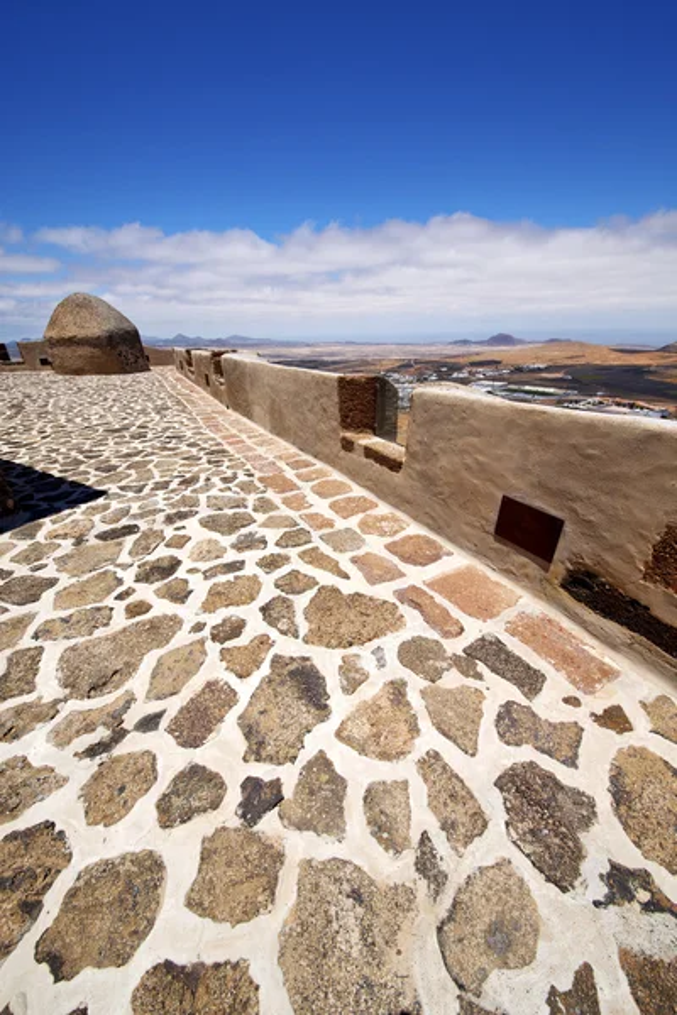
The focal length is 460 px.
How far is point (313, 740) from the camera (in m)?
1.09
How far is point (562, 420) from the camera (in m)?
1.19
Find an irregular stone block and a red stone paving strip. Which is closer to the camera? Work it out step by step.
Irregular stone block: at (489, 926), depth ~ 93.4 cm
Red stone paving strip: at (562, 652), depth ~ 121.7 cm
Depths: 93.4 < 121.7
Closer: irregular stone block
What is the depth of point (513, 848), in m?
0.99
